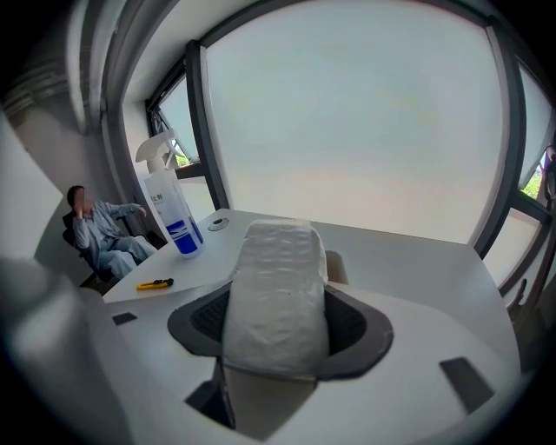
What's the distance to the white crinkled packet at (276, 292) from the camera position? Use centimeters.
6.7 centimeters
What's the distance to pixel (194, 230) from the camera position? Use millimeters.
244 millimeters
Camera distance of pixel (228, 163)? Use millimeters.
786 millimeters
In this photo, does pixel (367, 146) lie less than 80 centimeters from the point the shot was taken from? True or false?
True
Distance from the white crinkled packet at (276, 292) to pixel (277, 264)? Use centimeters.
1.6 centimeters
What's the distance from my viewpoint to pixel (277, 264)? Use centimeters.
7.5 centimeters
